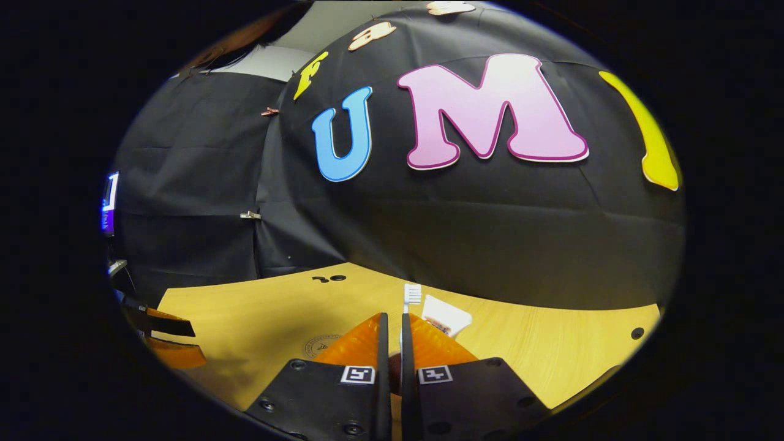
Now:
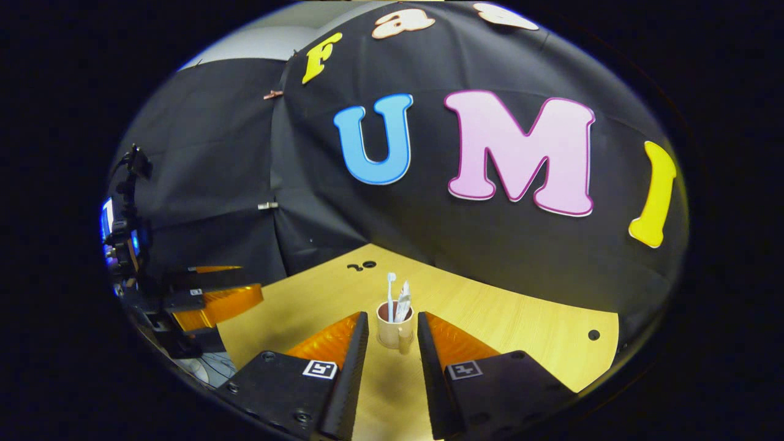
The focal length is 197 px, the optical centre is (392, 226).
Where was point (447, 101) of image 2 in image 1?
[399, 82]
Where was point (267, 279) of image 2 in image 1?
hidden
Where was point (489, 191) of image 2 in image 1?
[453, 153]
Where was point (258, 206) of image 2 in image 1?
[241, 214]
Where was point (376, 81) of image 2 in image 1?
[347, 83]
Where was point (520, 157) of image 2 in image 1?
[478, 110]
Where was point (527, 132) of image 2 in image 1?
[477, 85]
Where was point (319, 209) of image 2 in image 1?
[296, 221]
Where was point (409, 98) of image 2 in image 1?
[369, 89]
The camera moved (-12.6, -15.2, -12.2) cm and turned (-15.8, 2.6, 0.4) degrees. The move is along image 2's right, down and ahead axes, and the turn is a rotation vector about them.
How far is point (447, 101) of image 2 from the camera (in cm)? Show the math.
In image 1: (399, 82)
Lens distortion: too large to triangulate
Estimated depth ≈ 36.3 cm
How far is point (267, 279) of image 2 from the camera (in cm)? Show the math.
In image 1: hidden, so can't triangulate
Estimated depth ≈ 101.2 cm
